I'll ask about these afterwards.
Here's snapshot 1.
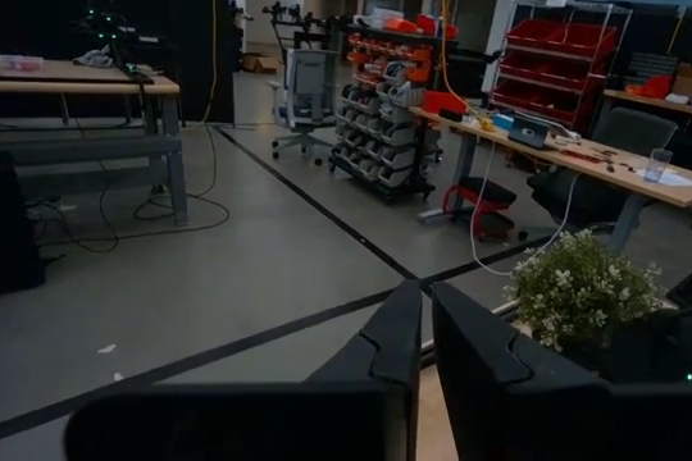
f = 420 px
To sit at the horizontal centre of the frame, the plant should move left.
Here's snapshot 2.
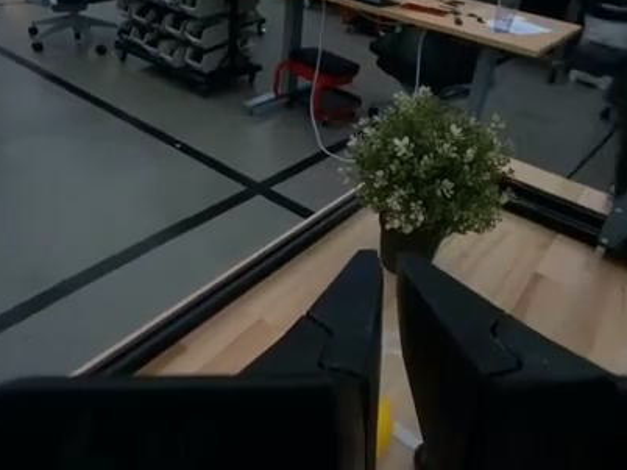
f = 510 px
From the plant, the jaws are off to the left as seen in the photo.
